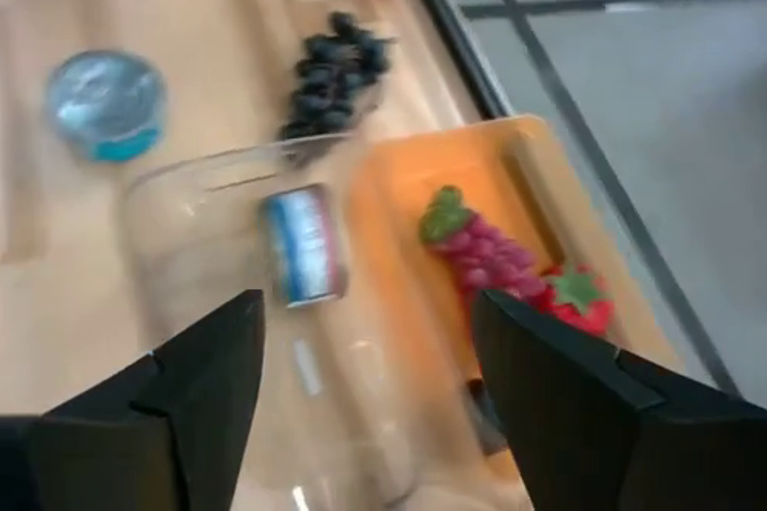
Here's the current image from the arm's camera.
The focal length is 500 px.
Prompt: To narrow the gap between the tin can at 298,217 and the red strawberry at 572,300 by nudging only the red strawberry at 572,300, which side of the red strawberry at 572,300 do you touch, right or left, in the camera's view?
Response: right

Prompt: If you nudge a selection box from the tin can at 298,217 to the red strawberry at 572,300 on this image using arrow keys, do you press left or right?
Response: right

